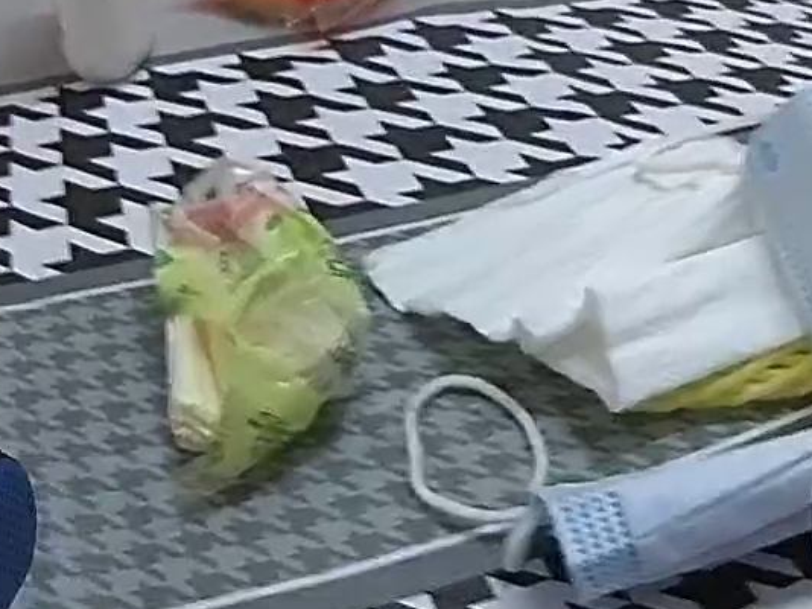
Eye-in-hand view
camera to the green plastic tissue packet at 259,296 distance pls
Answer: 19.7 centimeters
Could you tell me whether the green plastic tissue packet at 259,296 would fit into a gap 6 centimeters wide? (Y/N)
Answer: Y
